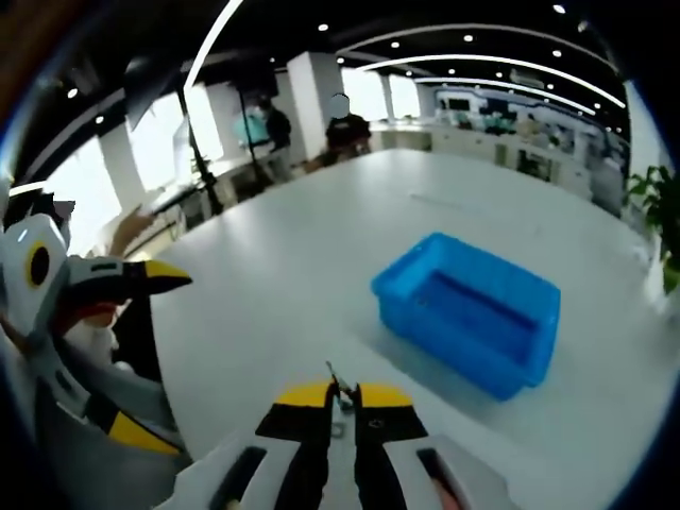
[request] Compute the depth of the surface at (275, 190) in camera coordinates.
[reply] 26.4in
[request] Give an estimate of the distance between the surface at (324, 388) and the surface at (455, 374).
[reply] 5.5in
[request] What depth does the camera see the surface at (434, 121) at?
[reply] 147.6in
